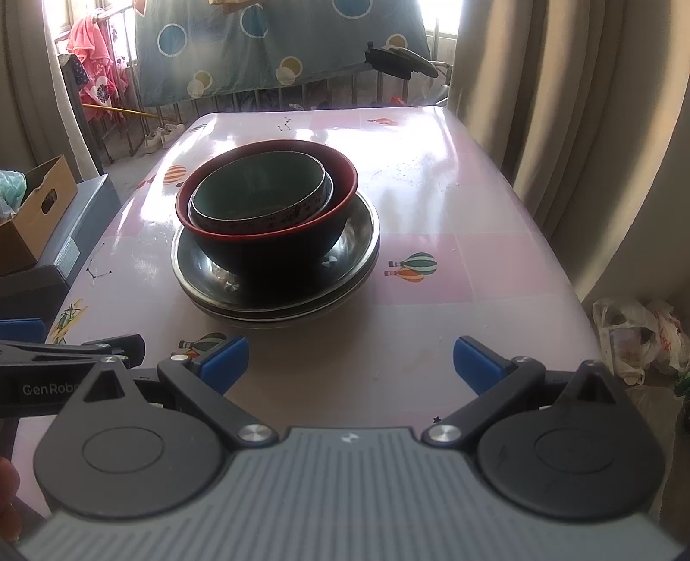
(1) Does this frame include the red-rimmed black bowl?
Solution: Yep.
(2) What depth would a depth sensor at the camera report for the green bowl? Roughly is fine. Say it as you would aloud.
Solution: Twenty-nine centimetres.
